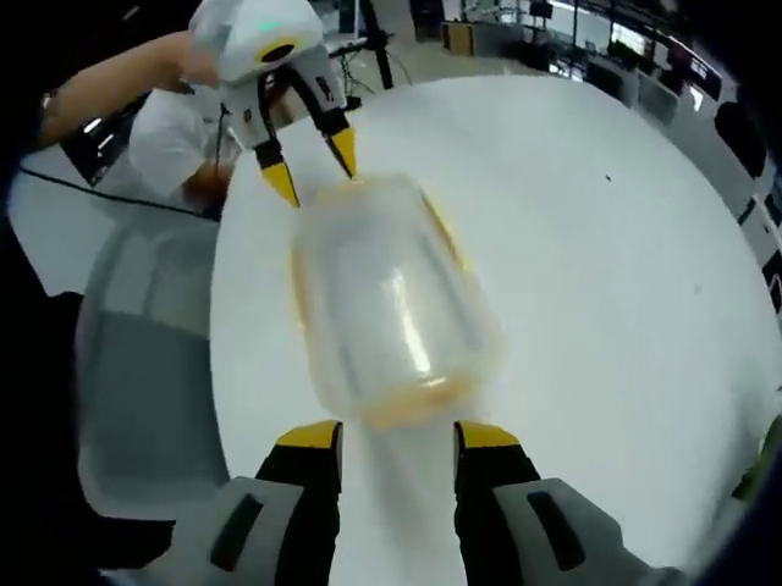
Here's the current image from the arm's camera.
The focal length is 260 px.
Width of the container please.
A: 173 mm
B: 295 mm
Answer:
A
